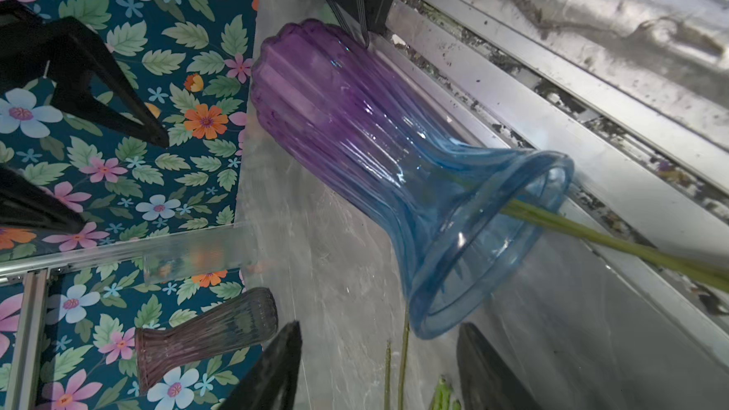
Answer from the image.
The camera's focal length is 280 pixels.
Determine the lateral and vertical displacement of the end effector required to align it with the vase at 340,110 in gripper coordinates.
Left 2.6 cm / up 4.3 cm.

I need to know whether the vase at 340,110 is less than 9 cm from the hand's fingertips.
Nope.

